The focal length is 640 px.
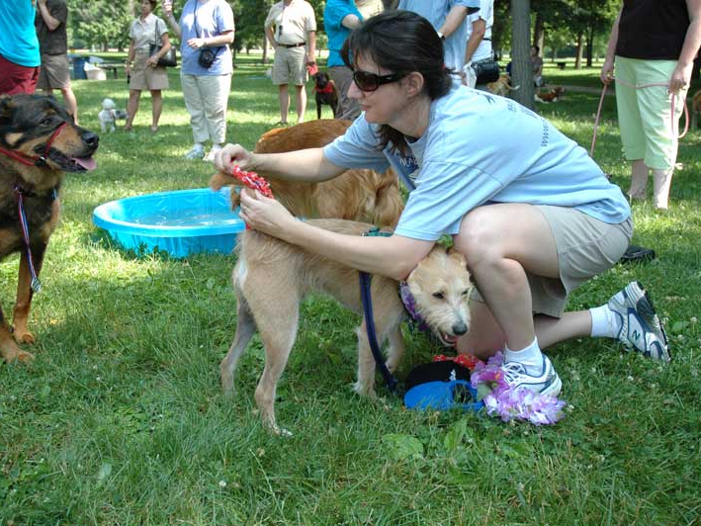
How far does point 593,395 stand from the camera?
10.5 ft

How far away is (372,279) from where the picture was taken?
3.15 meters

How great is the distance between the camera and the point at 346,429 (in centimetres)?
293

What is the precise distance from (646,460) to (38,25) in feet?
35.5

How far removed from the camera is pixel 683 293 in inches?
177

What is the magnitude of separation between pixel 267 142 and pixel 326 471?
2719 millimetres

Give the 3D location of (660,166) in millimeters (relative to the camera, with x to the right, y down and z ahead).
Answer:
(2968, -922, 6123)

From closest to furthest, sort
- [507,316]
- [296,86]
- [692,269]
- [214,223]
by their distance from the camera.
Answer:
[507,316]
[692,269]
[214,223]
[296,86]

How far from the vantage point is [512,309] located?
3044 millimetres

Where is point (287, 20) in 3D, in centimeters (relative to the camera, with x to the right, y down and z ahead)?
(-123, -473, 1249)

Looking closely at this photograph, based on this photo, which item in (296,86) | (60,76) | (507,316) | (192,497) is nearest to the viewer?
(192,497)

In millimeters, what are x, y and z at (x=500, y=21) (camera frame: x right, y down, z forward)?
(7521, -12097, 32056)

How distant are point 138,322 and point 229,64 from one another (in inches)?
257

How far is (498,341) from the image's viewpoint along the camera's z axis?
3.71 metres

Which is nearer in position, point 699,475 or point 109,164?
point 699,475

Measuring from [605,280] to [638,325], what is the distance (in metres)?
1.18

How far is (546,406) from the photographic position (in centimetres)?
296

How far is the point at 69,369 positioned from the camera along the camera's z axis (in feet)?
11.7

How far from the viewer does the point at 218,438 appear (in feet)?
9.15

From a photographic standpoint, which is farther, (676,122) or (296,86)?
(296,86)

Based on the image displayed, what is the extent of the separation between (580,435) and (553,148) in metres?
1.34

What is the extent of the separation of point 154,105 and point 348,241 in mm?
10935

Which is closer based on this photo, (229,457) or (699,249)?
(229,457)
